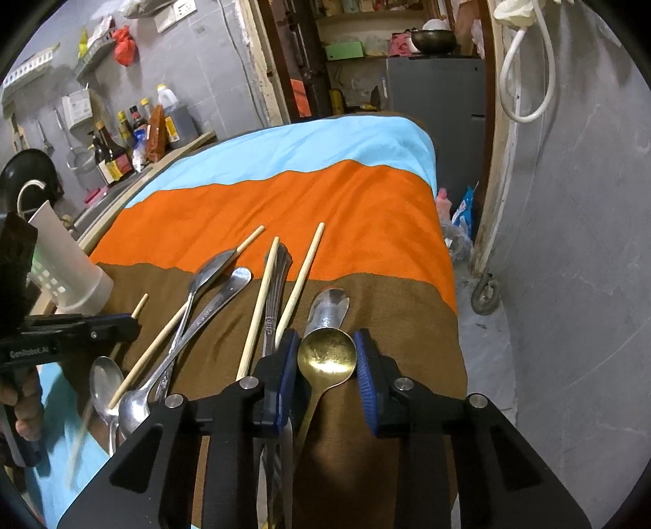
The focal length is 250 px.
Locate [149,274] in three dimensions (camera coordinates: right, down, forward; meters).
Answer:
(-0.168, 0.002, 0.201)

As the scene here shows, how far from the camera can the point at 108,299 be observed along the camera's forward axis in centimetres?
19.7

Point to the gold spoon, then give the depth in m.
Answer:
(326, 358), 0.112 m

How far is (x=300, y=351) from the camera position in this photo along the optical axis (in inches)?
4.45

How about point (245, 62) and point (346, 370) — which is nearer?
point (346, 370)

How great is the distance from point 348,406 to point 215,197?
0.910ft

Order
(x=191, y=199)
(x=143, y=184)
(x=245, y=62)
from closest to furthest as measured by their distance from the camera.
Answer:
(x=191, y=199)
(x=143, y=184)
(x=245, y=62)

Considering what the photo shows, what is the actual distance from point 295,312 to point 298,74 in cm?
150.6

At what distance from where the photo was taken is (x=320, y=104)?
4.075 ft

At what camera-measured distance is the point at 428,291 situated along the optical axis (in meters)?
0.143

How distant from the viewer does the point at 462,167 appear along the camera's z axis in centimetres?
96.2

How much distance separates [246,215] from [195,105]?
741mm

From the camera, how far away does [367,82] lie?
143.2 centimetres

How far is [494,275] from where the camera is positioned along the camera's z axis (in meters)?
0.899

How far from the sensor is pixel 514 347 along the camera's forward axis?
699 mm

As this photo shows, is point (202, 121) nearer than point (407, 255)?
No

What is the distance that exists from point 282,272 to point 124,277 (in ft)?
0.660

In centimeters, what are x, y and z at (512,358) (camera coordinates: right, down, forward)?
(70.5, 32.1, 69.2)
